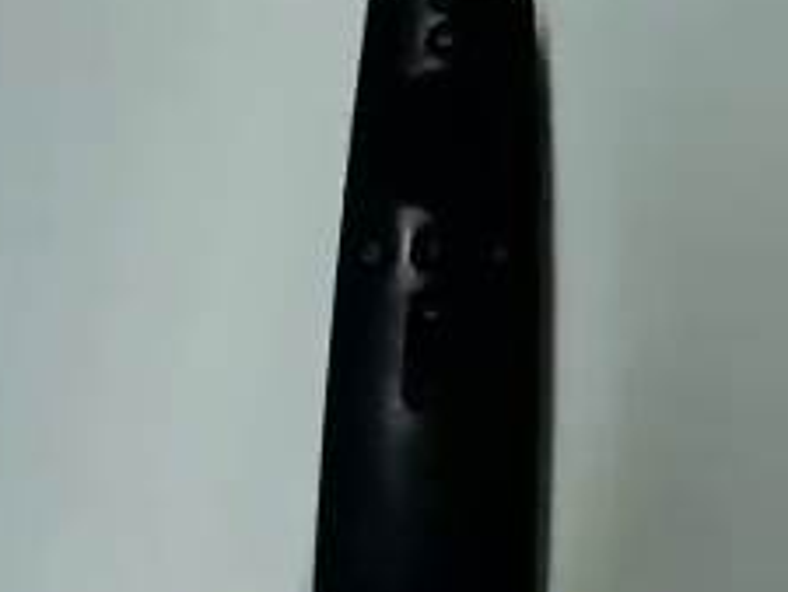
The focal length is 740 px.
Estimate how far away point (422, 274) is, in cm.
12.7
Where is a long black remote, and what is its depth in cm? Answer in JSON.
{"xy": [439, 359], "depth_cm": 12.2}
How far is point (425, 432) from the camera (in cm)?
11.8
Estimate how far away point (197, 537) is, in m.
0.132
